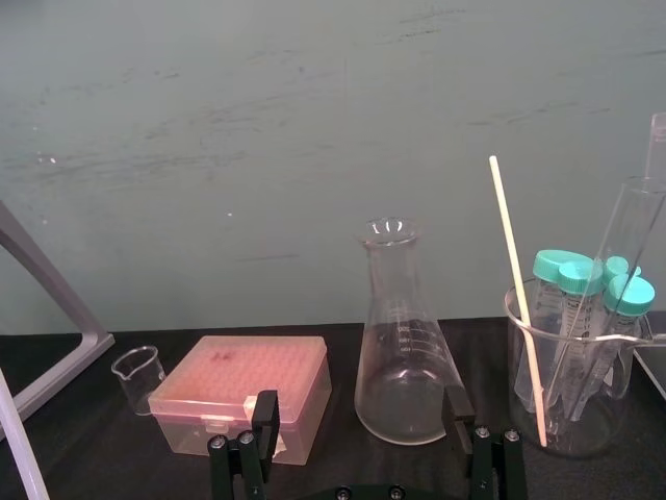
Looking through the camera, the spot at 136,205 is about 74.1 cm away.
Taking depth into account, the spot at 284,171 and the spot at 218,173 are 11.7 cm apart.
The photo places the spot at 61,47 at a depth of 64.2 cm.
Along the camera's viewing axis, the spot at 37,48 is 65.0 cm out.
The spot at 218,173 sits 68.3 cm from the camera.
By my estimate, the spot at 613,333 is 22.2 cm from the camera.
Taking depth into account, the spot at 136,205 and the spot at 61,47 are 26.8 cm apart.
